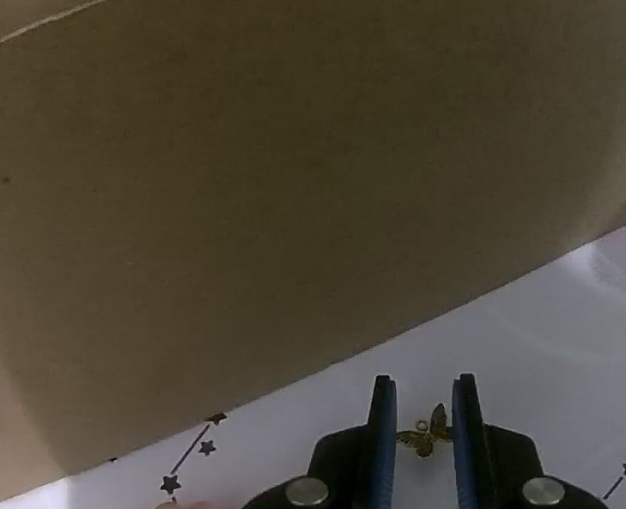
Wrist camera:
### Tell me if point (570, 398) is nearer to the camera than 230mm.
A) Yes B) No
A

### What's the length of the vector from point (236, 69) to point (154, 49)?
15mm

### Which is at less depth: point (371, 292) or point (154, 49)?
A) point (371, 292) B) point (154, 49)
B

